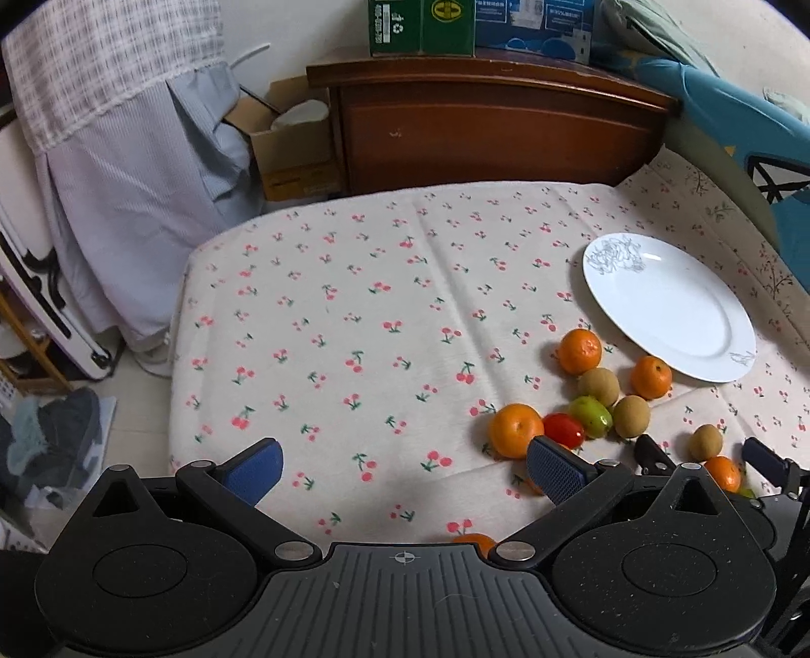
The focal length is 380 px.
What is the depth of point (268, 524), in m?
0.069
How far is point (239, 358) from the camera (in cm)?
26.4
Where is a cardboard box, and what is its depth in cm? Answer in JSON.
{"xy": [296, 163], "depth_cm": 52.5}
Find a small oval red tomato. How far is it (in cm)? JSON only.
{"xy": [563, 428], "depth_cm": 20.7}
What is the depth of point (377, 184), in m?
0.449
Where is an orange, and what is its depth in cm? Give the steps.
Location: (513, 428)
Edges: (497, 452), (531, 407)
Size in pixels = √((531 - 497)² + (452 - 407)²) = 56 px
Physical size ≈ 3.2 cm
Depth = focal length × physical size / size in pixels = 380 × 3.2 / 56 = 21.7 cm
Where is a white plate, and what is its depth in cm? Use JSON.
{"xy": [662, 298], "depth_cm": 30.1}
